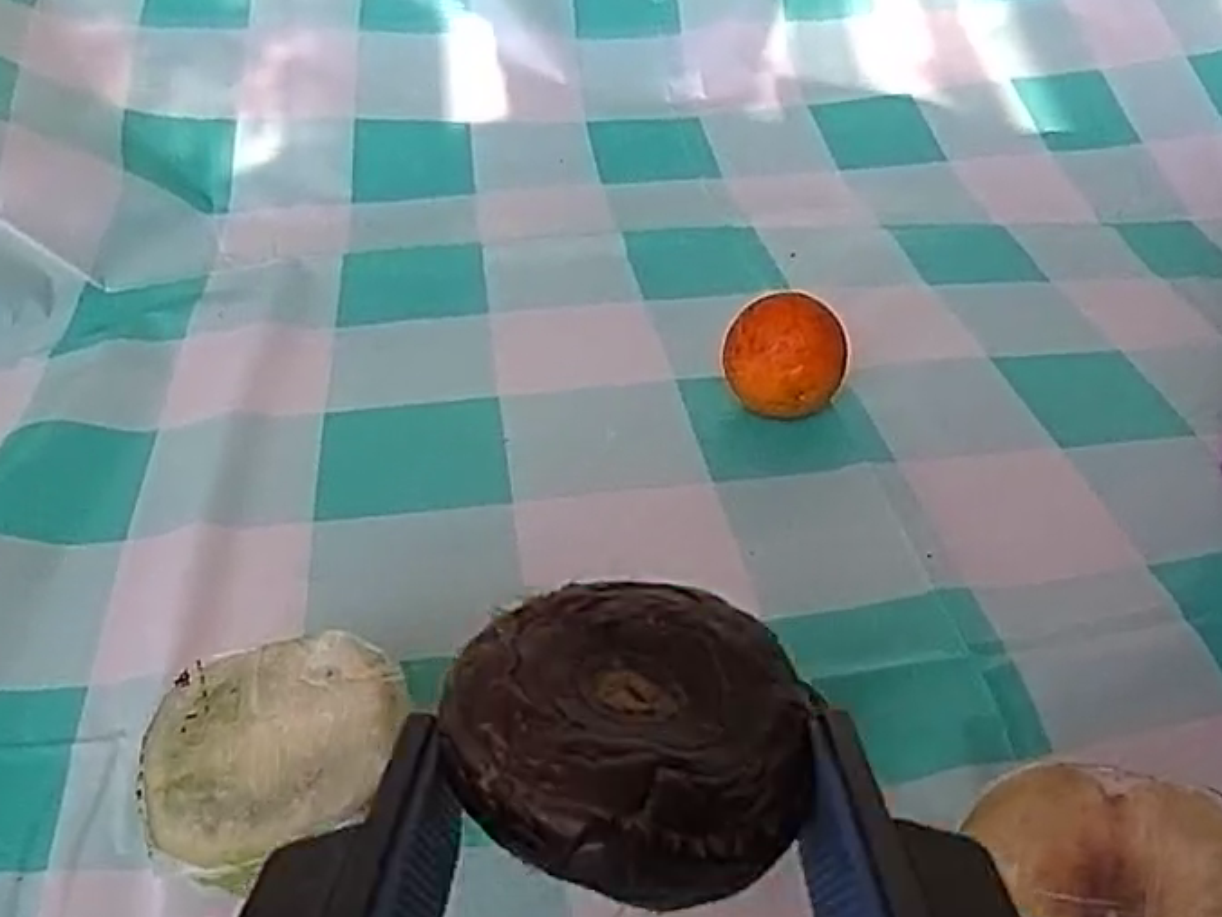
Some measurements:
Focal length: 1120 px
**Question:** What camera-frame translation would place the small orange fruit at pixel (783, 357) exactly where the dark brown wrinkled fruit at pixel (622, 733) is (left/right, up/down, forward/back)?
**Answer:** Left by 4.5cm, down by 6.0cm and back by 21.7cm

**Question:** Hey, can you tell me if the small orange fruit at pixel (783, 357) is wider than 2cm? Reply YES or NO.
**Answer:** YES

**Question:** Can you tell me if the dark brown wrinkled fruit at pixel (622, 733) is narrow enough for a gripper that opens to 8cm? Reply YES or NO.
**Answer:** YES

